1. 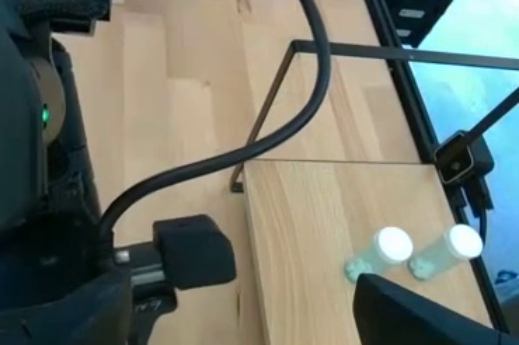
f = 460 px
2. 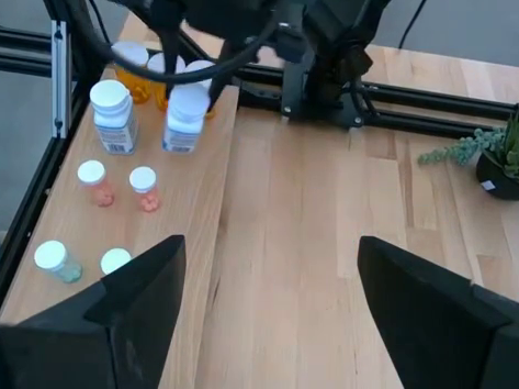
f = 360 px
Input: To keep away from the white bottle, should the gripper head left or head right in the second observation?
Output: Right.
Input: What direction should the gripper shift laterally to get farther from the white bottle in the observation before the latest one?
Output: Left.
